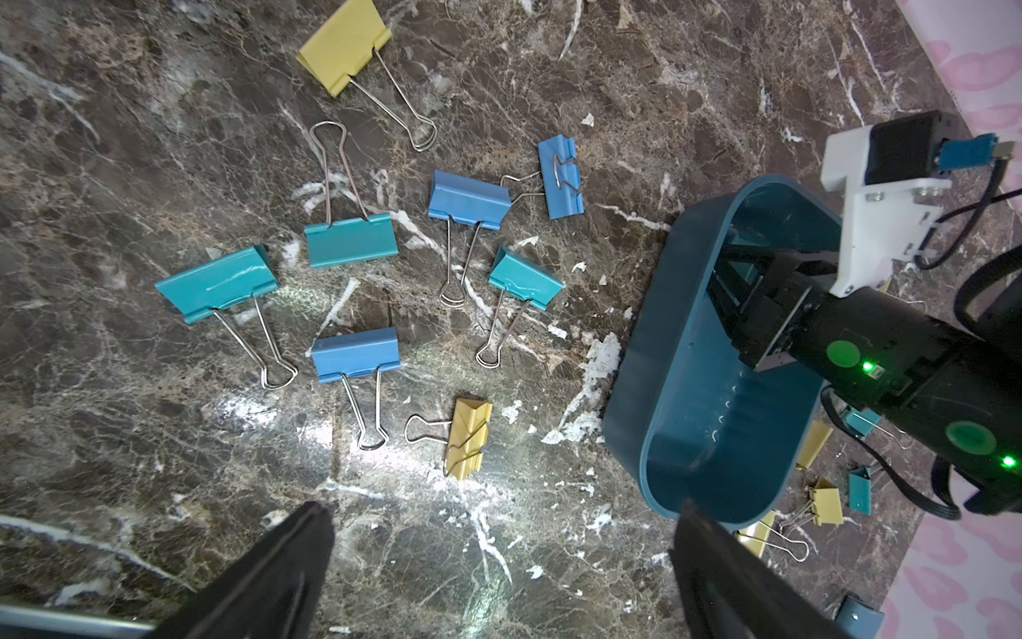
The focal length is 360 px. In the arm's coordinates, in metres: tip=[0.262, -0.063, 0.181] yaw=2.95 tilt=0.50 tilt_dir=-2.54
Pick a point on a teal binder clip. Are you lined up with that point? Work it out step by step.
Teal binder clip: pixel (236, 278)
Where the gripper would land: (413, 367)
Error right in the picture ≈ -0.096 m
Error up in the picture ≈ 0.060 m
Picture right, in the arm's axes = (cos(yaw), sin(yaw)) = (cos(2.95), sin(2.95)) = (-0.982, 0.190)
Picture up, in the arm's axes = (-sin(yaw), cos(yaw)) = (-0.190, -0.982)
Move = error right · picture right + error up · picture up = -0.096 · (-0.982, 0.190) + 0.060 · (-0.190, -0.982) = (0.083, -0.077) m
Goal = tip + move = (0.262, -0.063) + (0.083, -0.077) = (0.345, -0.140) m
Length of the move = √(0.083² + (-0.077)²) = 0.113 m
Lined up (within 0.02 m)? 0.113 ≥ 0.02, so no
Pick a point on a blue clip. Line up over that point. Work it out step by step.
Blue clip: pixel (559, 156)
Where the gripper would land: (413, 367)
Error right in the picture ≈ 0.098 m
Error up in the picture ≈ 0.135 m
Picture right, in the arm's axes = (cos(yaw), sin(yaw)) = (cos(2.95), sin(2.95)) = (-0.982, 0.190)
Picture up, in the arm's axes = (-sin(yaw), cos(yaw)) = (-0.190, -0.982)
Move = error right · picture right + error up · picture up = 0.098 · (-0.982, 0.190) + 0.135 · (-0.190, -0.982) = (-0.122, -0.114) m
Goal = tip + move = (0.262, -0.063) + (-0.122, -0.114) = (0.140, -0.177) m
Length of the move = √((-0.122)² + (-0.114)²) = 0.167 m
Lined up before moving (within 0.02 m)? 0.167 ≥ 0.02, so no
